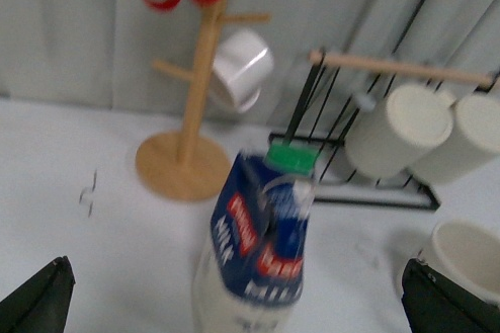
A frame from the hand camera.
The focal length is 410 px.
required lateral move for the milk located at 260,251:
Right.
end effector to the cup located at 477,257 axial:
0.25 meters.
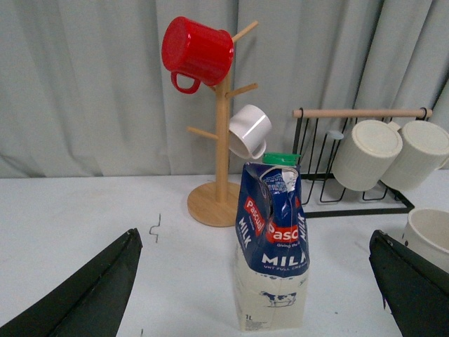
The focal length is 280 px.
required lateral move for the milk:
Right.
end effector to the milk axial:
0.10 meters.
